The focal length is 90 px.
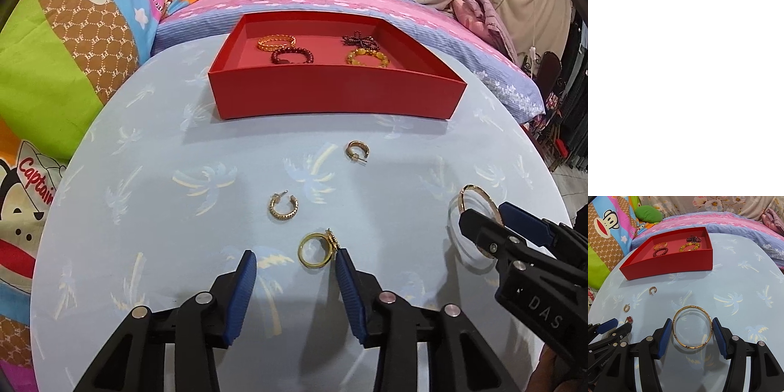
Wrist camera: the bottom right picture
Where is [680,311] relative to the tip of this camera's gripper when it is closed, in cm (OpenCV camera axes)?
(-1.8, -1.3, 2.1)

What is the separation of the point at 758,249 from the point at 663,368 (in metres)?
0.420

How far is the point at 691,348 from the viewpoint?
0.363 feet

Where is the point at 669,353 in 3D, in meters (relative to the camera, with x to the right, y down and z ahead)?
(-0.025, 0.083, 0.111)

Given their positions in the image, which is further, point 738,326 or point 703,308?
point 703,308

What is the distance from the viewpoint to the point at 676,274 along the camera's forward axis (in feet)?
0.673

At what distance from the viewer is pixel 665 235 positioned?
1.122 feet

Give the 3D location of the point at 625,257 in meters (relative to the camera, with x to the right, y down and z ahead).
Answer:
(-0.331, -0.195, 0.400)

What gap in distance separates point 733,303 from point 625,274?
27.0 centimetres

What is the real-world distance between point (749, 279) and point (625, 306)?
276mm

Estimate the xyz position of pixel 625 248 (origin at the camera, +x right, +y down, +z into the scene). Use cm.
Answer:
(-37.1, -27.1, 42.7)

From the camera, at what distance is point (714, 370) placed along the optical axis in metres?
0.085

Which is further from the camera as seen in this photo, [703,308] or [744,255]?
[744,255]

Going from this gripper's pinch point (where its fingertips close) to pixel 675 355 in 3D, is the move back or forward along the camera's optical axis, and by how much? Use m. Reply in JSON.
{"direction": "back", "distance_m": 0.019}

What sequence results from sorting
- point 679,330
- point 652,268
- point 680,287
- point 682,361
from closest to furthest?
1. point 682,361
2. point 679,330
3. point 680,287
4. point 652,268

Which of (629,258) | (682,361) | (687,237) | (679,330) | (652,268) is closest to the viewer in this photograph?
(682,361)

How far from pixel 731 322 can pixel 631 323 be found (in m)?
0.177

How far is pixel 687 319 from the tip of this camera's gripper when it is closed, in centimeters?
1.5

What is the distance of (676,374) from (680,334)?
6.1 centimetres

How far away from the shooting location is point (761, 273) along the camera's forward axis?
0.163m

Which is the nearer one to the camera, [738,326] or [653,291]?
[738,326]

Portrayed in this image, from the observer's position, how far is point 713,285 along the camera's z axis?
0.553 ft

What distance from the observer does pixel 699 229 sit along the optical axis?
31.0cm

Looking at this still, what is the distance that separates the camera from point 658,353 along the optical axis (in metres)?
0.064

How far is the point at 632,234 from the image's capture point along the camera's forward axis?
0.483 meters

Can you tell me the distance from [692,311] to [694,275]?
0.083 meters

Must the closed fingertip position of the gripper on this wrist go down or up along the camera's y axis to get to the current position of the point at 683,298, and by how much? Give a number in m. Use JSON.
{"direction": "up", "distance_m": 0.033}
